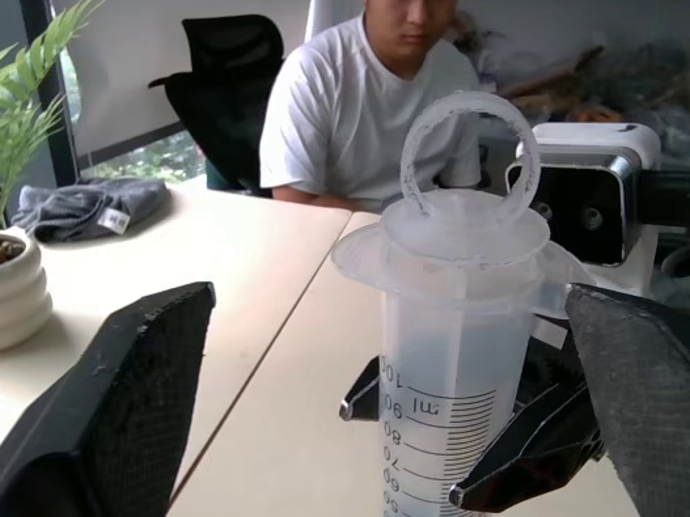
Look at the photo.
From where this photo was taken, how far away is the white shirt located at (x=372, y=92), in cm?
91.8 centimeters
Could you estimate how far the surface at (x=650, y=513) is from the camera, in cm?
7.3 centimeters
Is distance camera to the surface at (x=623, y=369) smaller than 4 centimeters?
no
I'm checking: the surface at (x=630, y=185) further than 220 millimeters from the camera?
no
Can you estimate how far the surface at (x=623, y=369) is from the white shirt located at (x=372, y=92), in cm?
89.3 centimeters
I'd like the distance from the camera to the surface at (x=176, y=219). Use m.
0.644 meters
